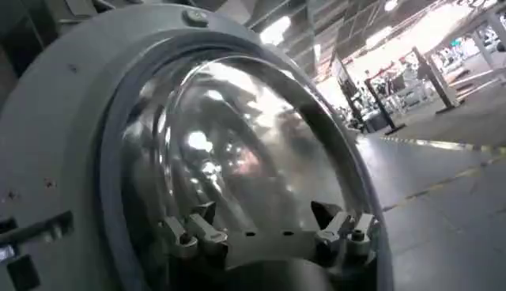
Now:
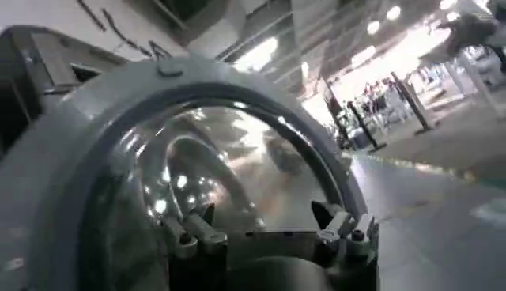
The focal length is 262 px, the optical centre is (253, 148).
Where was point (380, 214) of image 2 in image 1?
[403, 193]
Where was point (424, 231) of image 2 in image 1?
[455, 206]
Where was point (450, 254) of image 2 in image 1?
[490, 227]
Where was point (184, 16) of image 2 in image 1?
out of view
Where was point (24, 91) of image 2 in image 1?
[41, 20]
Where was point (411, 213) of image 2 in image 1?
[439, 190]
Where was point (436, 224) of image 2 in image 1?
[469, 199]
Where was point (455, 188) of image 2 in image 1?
[489, 163]
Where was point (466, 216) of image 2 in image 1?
[505, 190]
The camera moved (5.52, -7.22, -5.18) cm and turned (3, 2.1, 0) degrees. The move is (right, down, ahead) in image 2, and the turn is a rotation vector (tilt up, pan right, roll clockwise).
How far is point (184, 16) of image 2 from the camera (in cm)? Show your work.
Match in image 1: out of view, so can't triangulate
Depth by eye ≈ 509.3 cm
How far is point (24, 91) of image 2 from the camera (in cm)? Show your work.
Match in image 1: (41, 20)
Lens distortion: small
Without the rotation = (41, 20) rotated by (-3, -2.1, 0) degrees = (30, 33)
Disparity in y = 33 - 91 = -58 px
Pixels from centre = 33 - 148 = -115 px
Depth = (focal length · move down - pixels from centre · move ahead) / disparity = (262 · (-7.22) - (-115) · (-5.18)) / (-58) = (-1891.64 - 595.7) / (-58) = -2487.34 / (-58) = 42.9 cm
